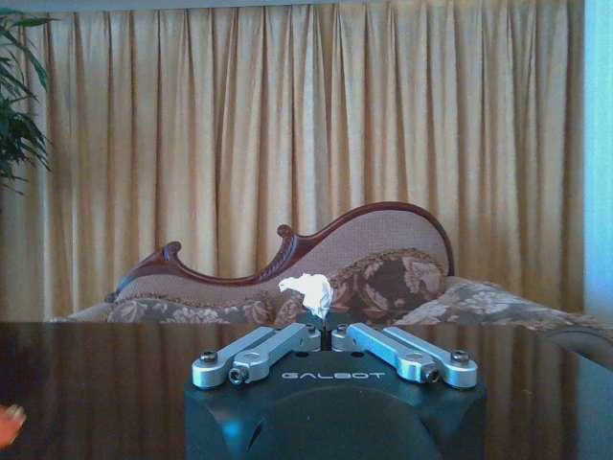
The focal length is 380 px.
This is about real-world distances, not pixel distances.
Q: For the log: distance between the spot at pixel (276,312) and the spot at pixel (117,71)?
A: about 189.4 cm
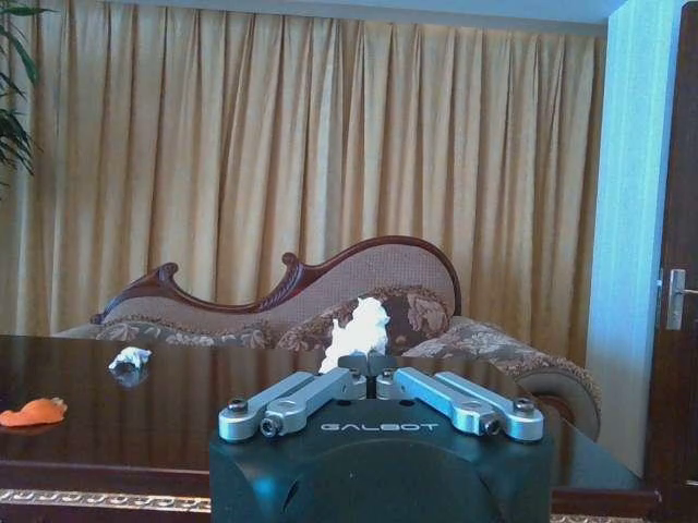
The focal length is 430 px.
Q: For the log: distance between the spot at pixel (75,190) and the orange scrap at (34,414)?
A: about 243.3 cm
